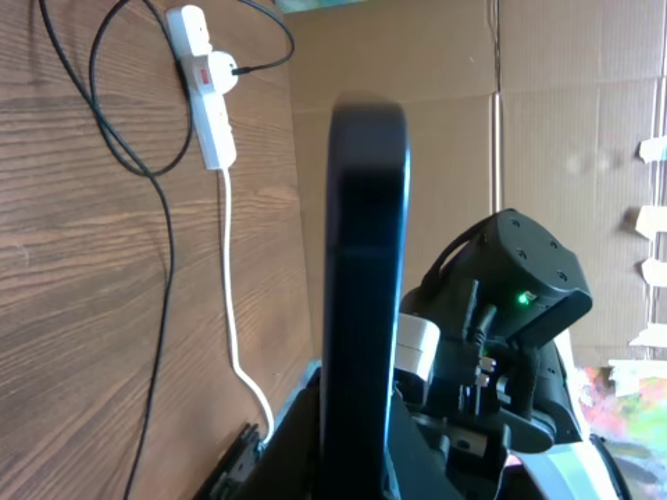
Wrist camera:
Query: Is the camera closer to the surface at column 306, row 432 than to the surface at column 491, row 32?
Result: yes
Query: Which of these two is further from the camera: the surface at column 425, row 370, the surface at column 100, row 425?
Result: the surface at column 100, row 425
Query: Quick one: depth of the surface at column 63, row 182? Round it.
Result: roughly 38 cm
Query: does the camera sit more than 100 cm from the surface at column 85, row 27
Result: no
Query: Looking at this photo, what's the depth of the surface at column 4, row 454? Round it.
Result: roughly 32 cm
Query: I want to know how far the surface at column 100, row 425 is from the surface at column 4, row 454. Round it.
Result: roughly 10 cm
